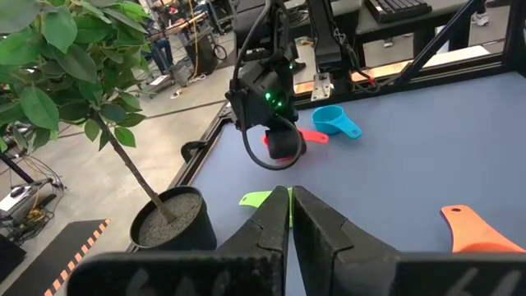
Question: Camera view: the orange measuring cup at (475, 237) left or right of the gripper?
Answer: right

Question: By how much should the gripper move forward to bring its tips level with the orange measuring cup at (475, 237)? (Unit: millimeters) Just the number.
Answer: 133

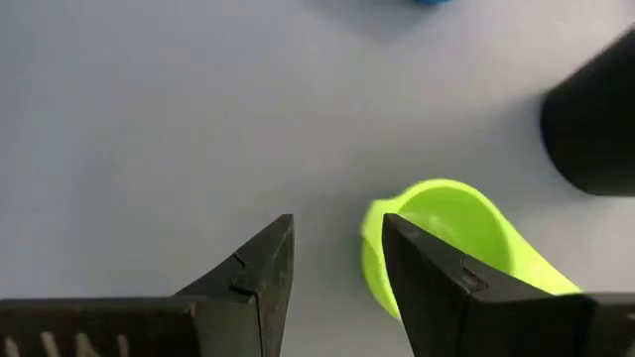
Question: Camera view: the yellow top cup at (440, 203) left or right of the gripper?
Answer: right

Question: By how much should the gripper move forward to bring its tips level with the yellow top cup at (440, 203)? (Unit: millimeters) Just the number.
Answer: 45

